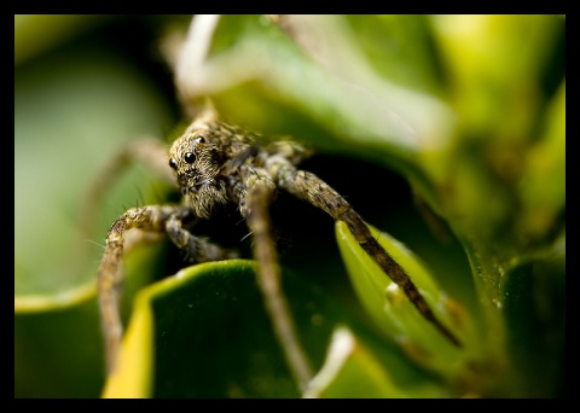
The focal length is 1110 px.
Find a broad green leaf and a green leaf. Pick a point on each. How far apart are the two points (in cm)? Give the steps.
Broad green leaf: at (236, 339), depth ≈ 4.1 cm
Green leaf: at (402, 308), depth ≈ 3.9 cm
Difference across the image ≈ 0.6 cm
Depth difference = 4.1 − 3.9 = 0.2 cm
Straight-line distance = √(difference across the image² + depth difference²) = √(0.6² + 0.2²) = 0.6 cm
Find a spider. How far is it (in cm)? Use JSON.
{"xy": [247, 190], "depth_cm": 4.4}
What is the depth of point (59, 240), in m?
0.050
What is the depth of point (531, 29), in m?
0.037
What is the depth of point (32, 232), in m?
0.049
